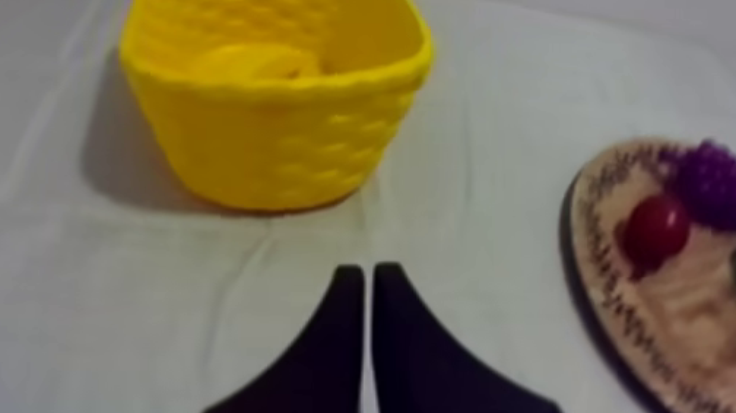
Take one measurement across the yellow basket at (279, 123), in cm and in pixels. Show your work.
True size: about 17.9 cm
Edge pixels: (124, 70), (430, 70)
Apparent size = 430 - 124 = 306 px
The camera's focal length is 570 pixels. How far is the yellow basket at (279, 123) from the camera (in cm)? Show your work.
Depth = focal length * true size / apparent size = 570 * 17.9 / 306 = 33.3 cm
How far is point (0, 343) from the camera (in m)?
0.276
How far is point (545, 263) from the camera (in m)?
0.386
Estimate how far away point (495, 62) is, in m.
0.592
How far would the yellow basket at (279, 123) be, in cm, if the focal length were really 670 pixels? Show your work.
Depth = focal length * true size / apparent size = 670 * 17.9 / 306 = 39.2 cm
